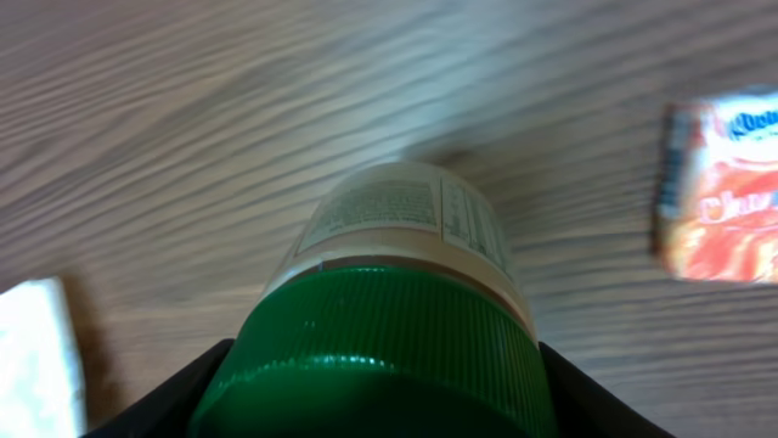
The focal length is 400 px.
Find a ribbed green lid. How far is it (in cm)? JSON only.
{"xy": [377, 352], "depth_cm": 5.5}
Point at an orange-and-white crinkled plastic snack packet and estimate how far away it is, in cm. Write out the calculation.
Pixel: (720, 187)
Edges: (718, 96), (718, 280)
Apparent size = 280 - 96 = 184 px
True size ≈ 7.4 cm
Distance from the camera = focal length · true size / apparent size = 400 · 7.4 / 184 = 16.1 cm
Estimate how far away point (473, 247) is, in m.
0.082
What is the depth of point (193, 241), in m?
0.240
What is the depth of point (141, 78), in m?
0.221
